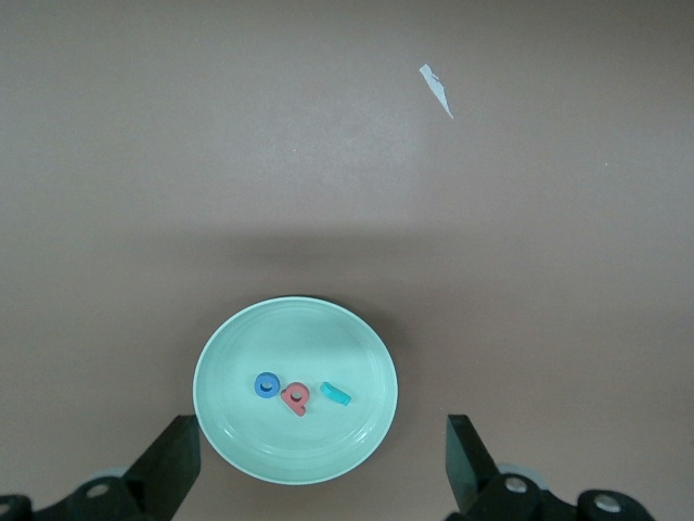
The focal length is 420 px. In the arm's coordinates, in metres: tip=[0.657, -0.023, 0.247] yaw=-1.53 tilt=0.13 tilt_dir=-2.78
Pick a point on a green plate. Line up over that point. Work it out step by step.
Green plate: pixel (307, 341)
Going straight down, the gripper lands at: (329, 274)
Offset right in the image ≈ -0.024 m
Offset up in the image ≈ -0.066 m
Image right, in the arm's axes = (cos(yaw), sin(yaw)) = (cos(-1.53), sin(-1.53)) = (0.041, -0.999)
Image up, in the arm's axes = (-sin(yaw), cos(yaw)) = (0.999, 0.041)
Move = offset right · image right + offset up · image up = -0.024 · (0.041, -0.999) + (-0.066) · (0.999, 0.041) = (-0.067, 0.021) m
Goal = tip + move = (0.657, -0.023) + (-0.067, 0.021) = (0.590, -0.002) m
Length of the move = √((-0.067)² + 0.021²) = 0.070 m
Lined up to begin with (within 0.02 m)? 0.070 ≥ 0.02, so no
